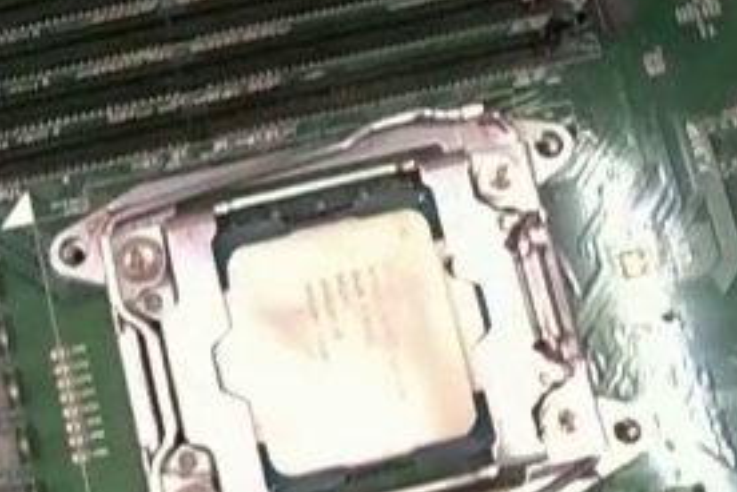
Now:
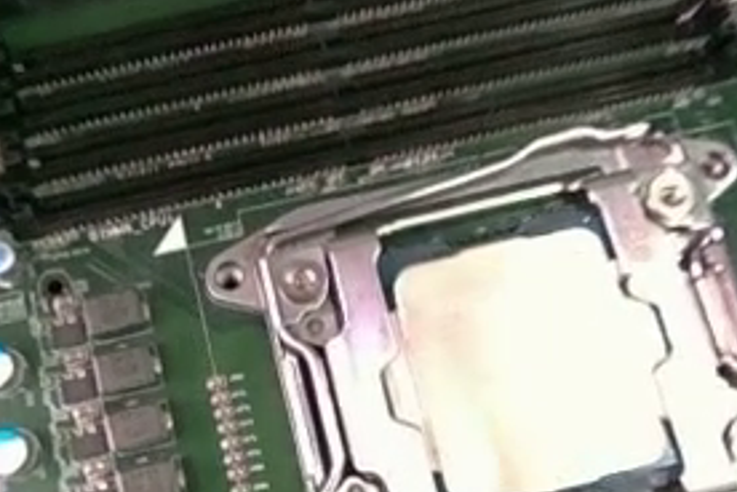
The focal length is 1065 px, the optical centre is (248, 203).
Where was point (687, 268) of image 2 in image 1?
[513, 247]
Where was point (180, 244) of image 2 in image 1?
[27, 219]
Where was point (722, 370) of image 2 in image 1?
[539, 345]
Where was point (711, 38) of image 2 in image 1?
[551, 19]
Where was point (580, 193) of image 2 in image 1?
[414, 173]
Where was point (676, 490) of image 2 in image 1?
[488, 459]
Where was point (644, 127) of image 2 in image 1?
[481, 107]
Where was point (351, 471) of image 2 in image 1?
[182, 441]
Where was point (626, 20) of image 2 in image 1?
out of view
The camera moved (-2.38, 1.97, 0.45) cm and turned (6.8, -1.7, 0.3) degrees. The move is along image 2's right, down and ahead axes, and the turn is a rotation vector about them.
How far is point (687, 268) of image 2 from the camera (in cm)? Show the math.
In image 1: (513, 247)
Lens distortion: small
Corrected for the turn = (513, 247) rotated by (-6.8, 1.7, -0.3) degrees = (551, 374)
Parallax in x = 551 - 687 = -136 px
Pixels from centre = 551 - 248 = 303 px
Depth = (focal length × move right - pixels from centre × move ahead) / parallax = (1065 × (-2.38) - 303 × 0.45) / (-136) = (-2534.7 - 136.35) / (-136) = -2671.05 / (-136) = 19.6 cm
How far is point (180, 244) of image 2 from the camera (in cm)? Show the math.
In image 1: (27, 219)
Lens distortion: small
Corrected for the turn = (27, 219) rotated by (-6.8, 1.7, -0.3) degrees = (58, 347)
Parallax in x = 58 - 180 = -122 px
Pixels from centre = 58 - 248 = -190 px
Depth = (focal length × move right - pixels from centre × move ahead) / parallax = (1065 × (-2.38) - (-190) × 0.45) / (-122) = (-2534.7 - (-85.5)) / (-122) = -2449.2 / (-122) = 20.1 cm
